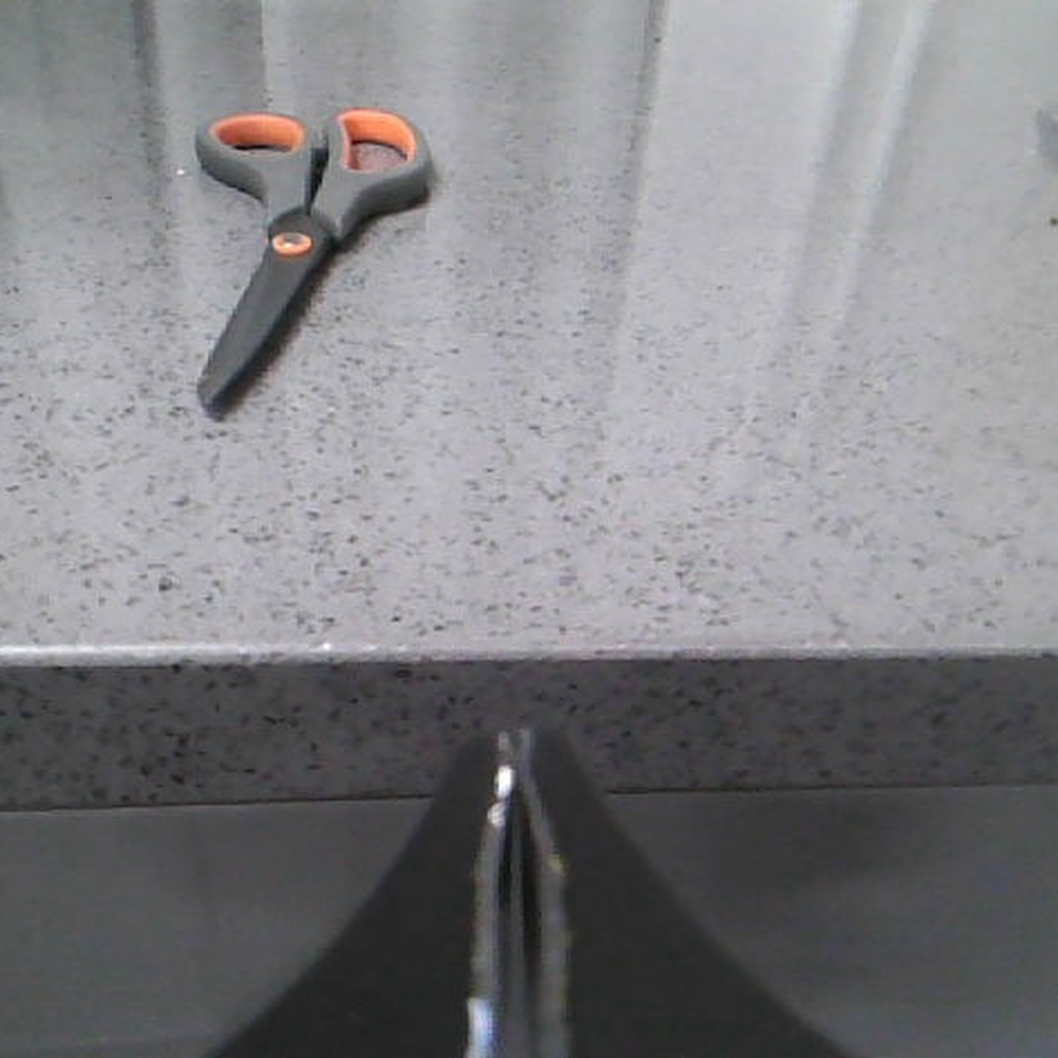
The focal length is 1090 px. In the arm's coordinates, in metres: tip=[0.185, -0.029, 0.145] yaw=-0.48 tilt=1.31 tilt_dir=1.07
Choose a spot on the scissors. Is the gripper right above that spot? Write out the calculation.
Scissors: at (318, 191)
Where the gripper would land: (508, 1024)
Error right in the image ≈ -0.055 m
Error up in the image ≈ 0.271 m
Image right, in the arm's axes = (cos(yaw), sin(yaw)) = (cos(-0.48), sin(-0.48)) = (0.887, -0.462)
Image up, in the arm's axes = (-sin(yaw), cos(yaw)) = (0.462, 0.887)
Move = error right * image right + error up * image up = -0.055 * (0.887, -0.462) + 0.271 * (0.462, 0.887) = (0.076, 0.266) m
Goal = tip + move = (0.185, -0.029) + (0.076, 0.266) = (0.261, 0.237) m
Distance to move = sqrt(0.076^2 + 0.266^2) = 0.277 m
Lined up (within 0.02 m)? 0.277 >= 0.02, so no
